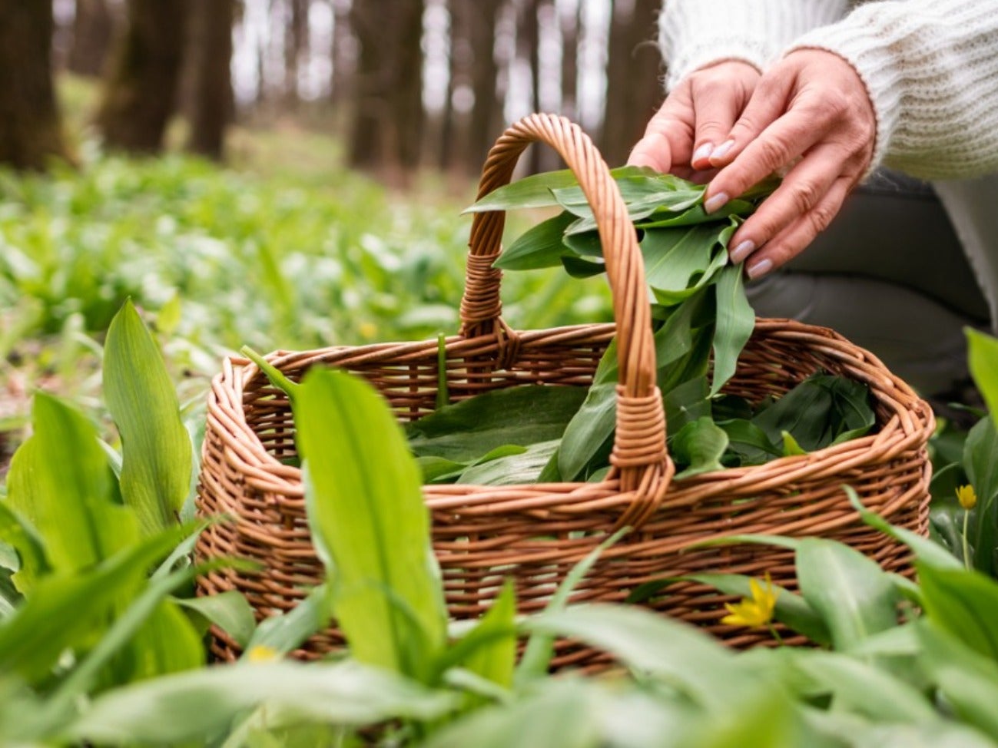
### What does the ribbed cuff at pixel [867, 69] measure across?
8.1 centimetres

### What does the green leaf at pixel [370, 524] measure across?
5.0 centimetres

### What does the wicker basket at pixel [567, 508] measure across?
38.1 centimetres

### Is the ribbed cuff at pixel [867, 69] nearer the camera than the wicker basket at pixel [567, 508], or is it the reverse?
the wicker basket

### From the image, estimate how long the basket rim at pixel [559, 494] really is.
39.1 centimetres

